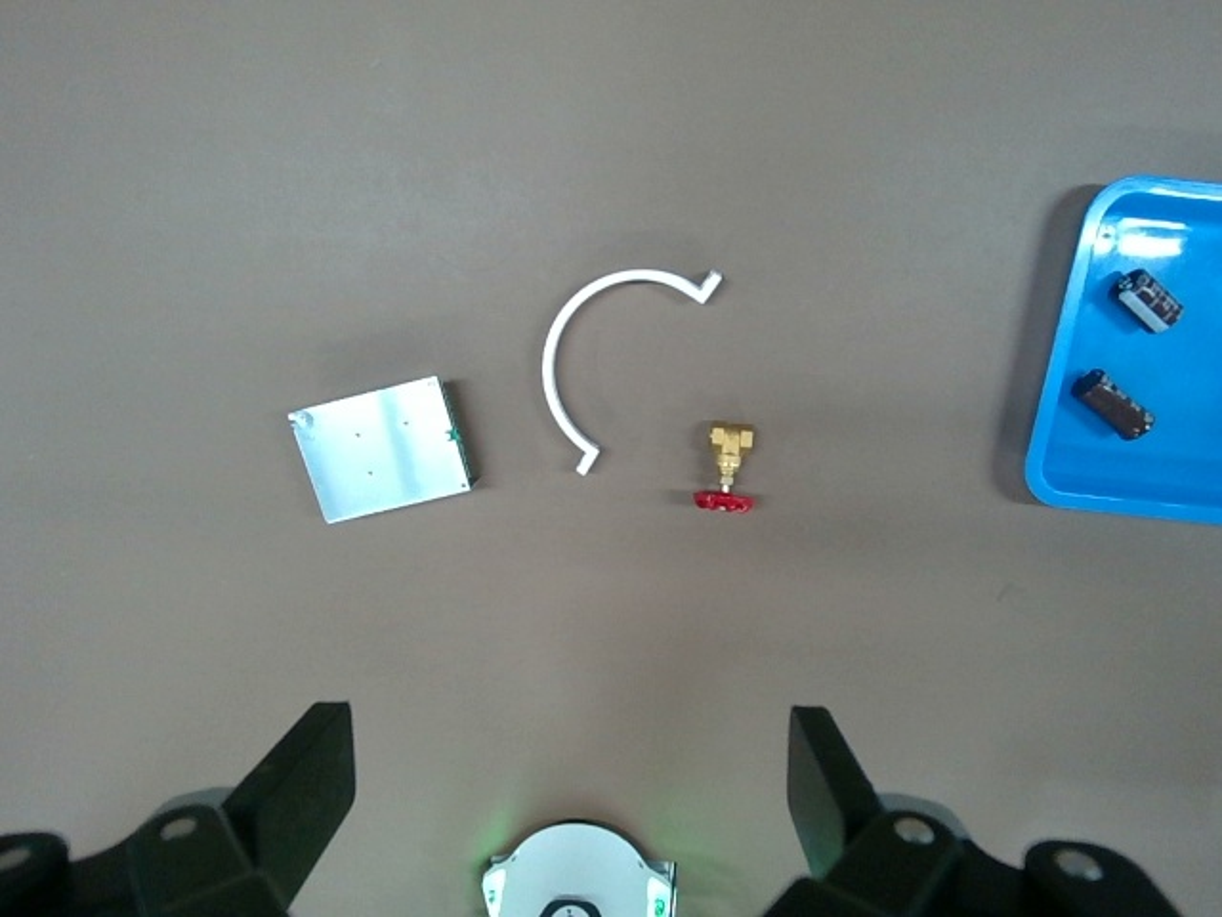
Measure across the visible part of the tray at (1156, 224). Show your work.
Physical size ≈ 26.6 cm
Opposite edges: (1123, 180), (1123, 512)
Apparent size = 512 - 180 = 332 px
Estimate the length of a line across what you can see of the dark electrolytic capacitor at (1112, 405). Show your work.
Physical size ≈ 6.7 cm
Opposite edges: (1081, 376), (1143, 433)
Apparent size = √((1143 - 1081)² + (433 - 376)²) = 84 px
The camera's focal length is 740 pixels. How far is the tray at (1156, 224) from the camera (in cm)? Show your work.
Distance = focal length · physical size / apparent size = 740 · 26.6 / 332 = 59.3 cm
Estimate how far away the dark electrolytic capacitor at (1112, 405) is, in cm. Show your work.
Distance = focal length · physical size / apparent size = 740 · 6.7 / 84 = 59.0 cm
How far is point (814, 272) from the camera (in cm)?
60.7
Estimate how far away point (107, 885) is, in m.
0.10
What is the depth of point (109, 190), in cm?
60.0
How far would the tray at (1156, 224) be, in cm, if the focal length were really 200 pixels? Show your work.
Distance = focal length · physical size / apparent size = 200 · 26.6 / 332 = 16.0 cm
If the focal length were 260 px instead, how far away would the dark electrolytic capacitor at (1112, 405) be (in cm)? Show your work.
Distance = focal length · physical size / apparent size = 260 · 6.7 / 84 = 20.7 cm
